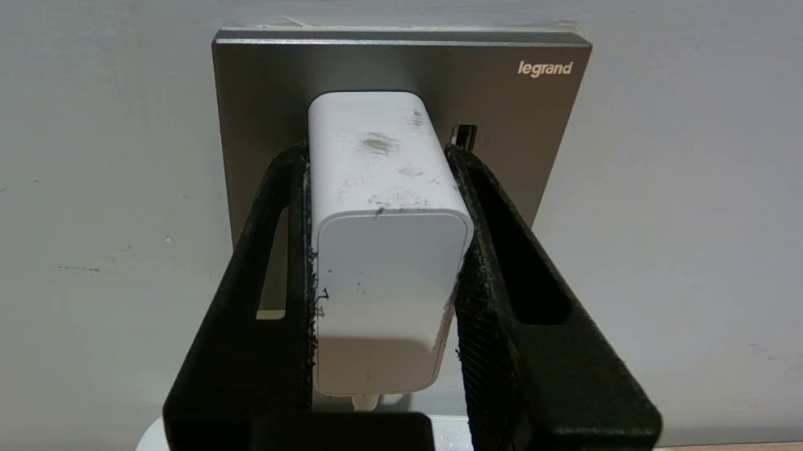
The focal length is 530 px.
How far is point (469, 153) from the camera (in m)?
0.120
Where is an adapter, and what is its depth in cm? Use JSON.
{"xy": [389, 244], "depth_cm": 9.7}
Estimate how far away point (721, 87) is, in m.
0.130
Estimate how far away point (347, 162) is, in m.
0.103
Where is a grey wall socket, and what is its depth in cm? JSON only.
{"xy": [268, 82], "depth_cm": 11.8}
